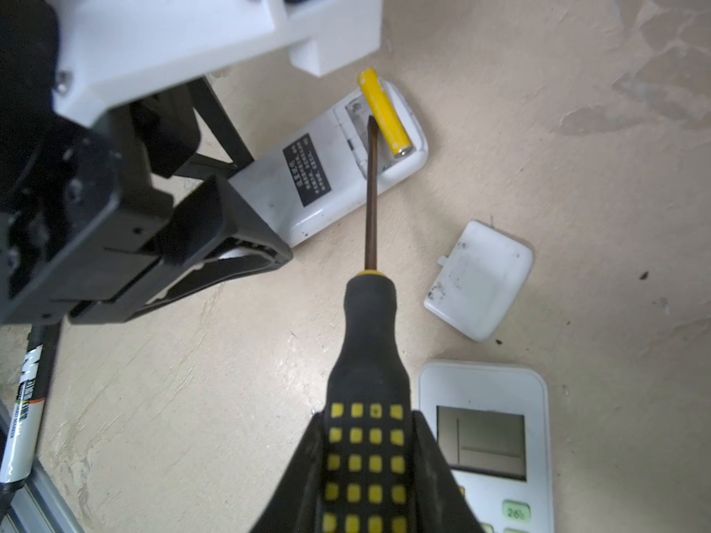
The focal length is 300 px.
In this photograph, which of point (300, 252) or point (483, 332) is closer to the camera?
point (483, 332)

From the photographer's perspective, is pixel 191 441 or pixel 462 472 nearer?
pixel 462 472

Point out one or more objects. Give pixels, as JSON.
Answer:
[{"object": "screwdriver", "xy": [372, 324]}]

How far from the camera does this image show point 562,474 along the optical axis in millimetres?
130

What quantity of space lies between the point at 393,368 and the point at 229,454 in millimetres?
162

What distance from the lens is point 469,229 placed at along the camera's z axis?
0.491 ft

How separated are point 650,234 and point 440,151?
0.101 meters

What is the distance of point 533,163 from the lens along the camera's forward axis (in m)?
0.146

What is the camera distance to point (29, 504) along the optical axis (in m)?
0.249

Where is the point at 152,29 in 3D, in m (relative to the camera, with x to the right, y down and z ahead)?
(-0.049, -0.054, 0.074)

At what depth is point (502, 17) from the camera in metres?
0.158

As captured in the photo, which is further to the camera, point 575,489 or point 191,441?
point 191,441

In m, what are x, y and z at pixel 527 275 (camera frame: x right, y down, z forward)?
(0.082, 0.004, 0.139)

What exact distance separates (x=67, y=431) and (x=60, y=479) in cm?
3.2

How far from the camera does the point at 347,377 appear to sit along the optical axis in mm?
81

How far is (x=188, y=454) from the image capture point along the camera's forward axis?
20.1 centimetres

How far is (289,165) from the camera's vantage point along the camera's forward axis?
0.534 feet

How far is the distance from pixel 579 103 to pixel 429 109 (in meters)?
0.073
